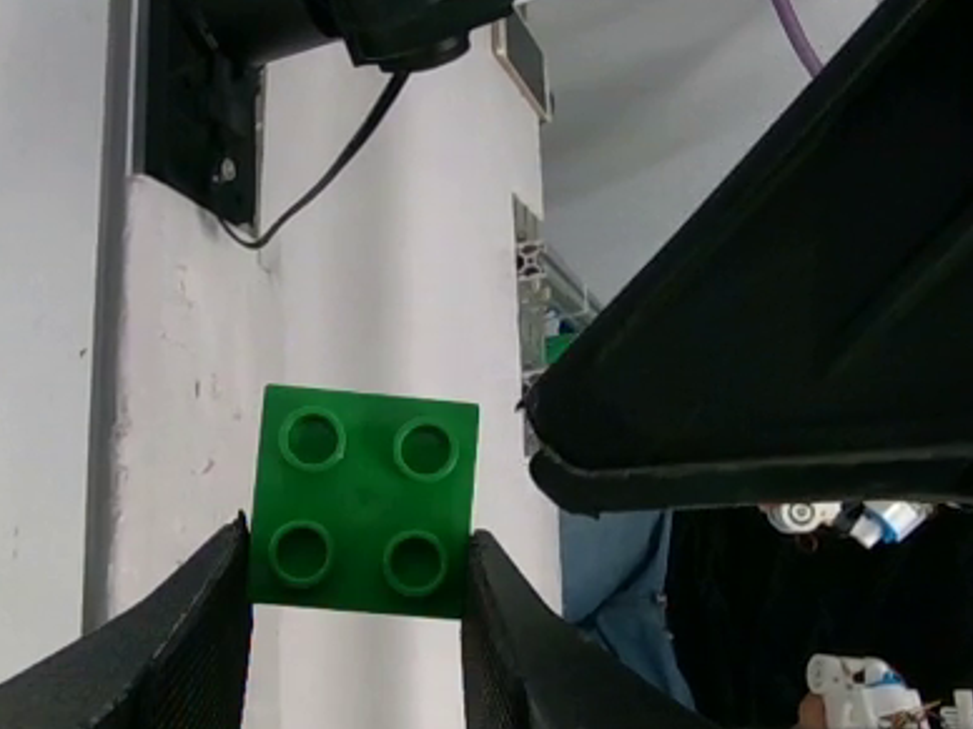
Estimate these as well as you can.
**Question:** How much jaw opening does the green square four-stud plastic brick require?
**Answer:** Something like 1.2 inches.

